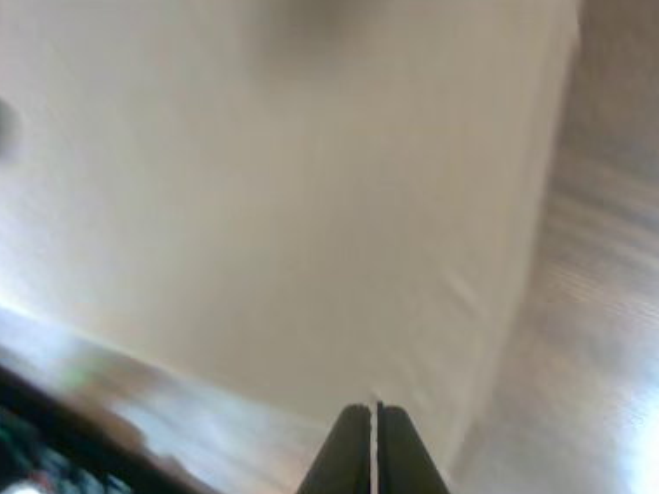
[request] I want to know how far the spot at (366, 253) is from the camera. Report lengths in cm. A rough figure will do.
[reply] 17
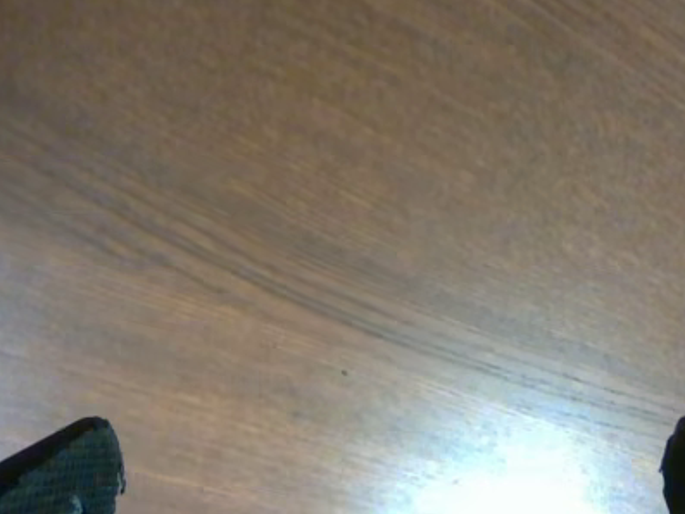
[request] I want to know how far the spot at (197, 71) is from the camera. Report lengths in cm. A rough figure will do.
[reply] 24
